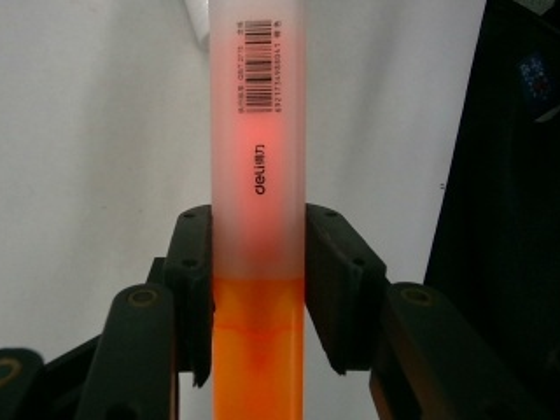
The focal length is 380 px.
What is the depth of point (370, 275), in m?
0.070
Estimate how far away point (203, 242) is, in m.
0.078
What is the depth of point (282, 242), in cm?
8.4
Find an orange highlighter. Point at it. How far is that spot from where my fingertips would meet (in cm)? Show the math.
Where the fingertips would meet: at (257, 235), depth ≈ 11.4 cm
Orange highlighter: at (258, 39), depth ≈ 8.1 cm
Forward = object depth - fingertip depth = 8.1 - 11.4 = -3.3 cm
Right of the fingertips ≈ -0.3 cm
Down from the fingertips ≈ -4.4 cm
Distance = √(forward² + right² + down²) = √((-3.3)² + (-0.3)² + (-4.4)²) = 5.5 cm
